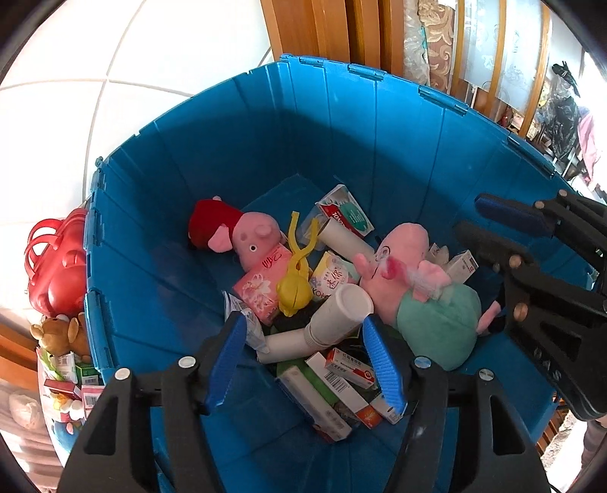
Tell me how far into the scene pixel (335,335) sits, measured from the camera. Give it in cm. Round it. 26
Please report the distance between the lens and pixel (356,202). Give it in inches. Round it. 16
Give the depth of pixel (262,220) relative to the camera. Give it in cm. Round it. 38
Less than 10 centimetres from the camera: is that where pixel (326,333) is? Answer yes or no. no
